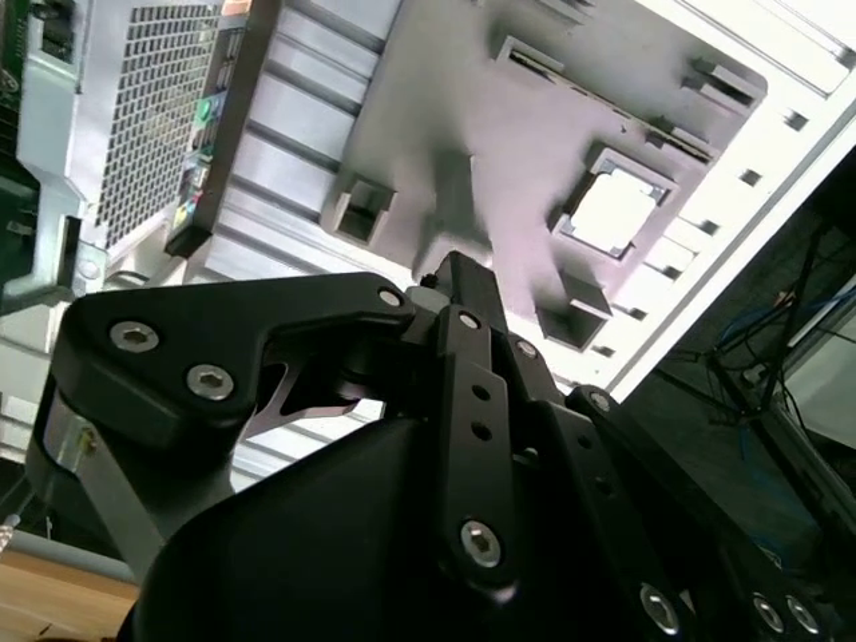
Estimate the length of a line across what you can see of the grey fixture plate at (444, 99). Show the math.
Physical size ≈ 21.4 cm
Edge pixels: (377, 73), (683, 203)
Apparent size = √((683 - 377)² + (203 - 73)²) = 332 px
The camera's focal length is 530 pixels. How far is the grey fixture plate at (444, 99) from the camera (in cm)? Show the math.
Distance from the camera = focal length · physical size / apparent size = 530 · 21.4 / 332 = 34.2 cm
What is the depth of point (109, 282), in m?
0.267
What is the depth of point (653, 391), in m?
1.466
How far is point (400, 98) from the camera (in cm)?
32.5
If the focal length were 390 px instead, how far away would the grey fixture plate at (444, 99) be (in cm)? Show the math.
Distance from the camera = focal length · physical size / apparent size = 390 · 21.4 / 332 = 25.1 cm
